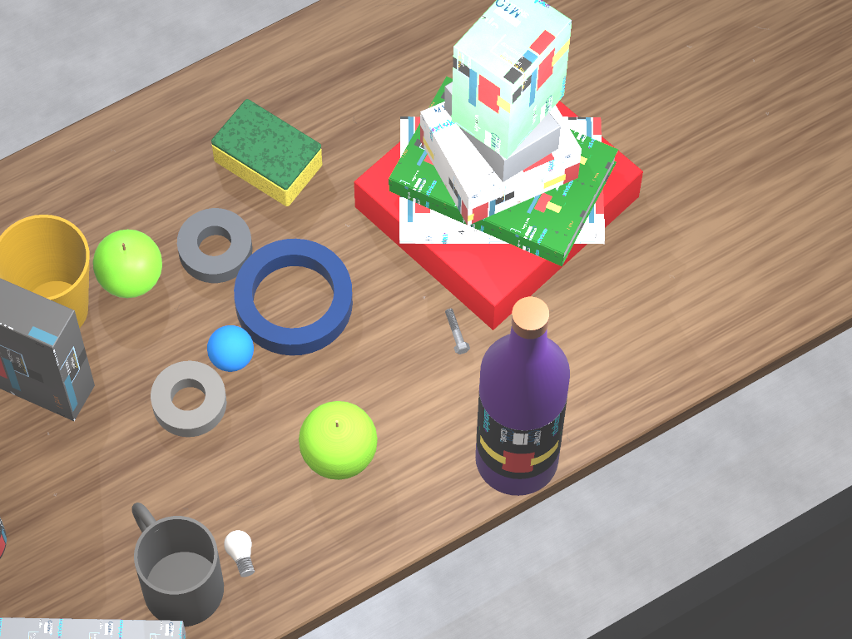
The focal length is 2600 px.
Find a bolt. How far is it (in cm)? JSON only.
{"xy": [457, 333], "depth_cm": 240.9}
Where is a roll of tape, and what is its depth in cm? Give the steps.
Location: (205, 229)
Edges: (177, 245), (251, 245)
Span in pixels = 251 - 177 = 74 px
Actual span ≈ 6.9 cm
Depth = focal length × actual span / span in pixels = 2600 × 6.9 / 74 = 242.4 cm
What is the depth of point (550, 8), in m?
2.21
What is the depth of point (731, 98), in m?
2.53
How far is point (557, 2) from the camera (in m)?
2.58
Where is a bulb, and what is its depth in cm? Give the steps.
Location: (240, 551)
Edges: (231, 532), (252, 573)
Span in pixels = √((252 - 231)² + (573 - 532)²) = 46 px
Actual span ≈ 4.1 cm
Depth = focal length × actual span / span in pixels = 2600 × 4.1 / 46 = 231.7 cm
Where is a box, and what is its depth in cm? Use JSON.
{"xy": [509, 71], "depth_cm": 218.1}
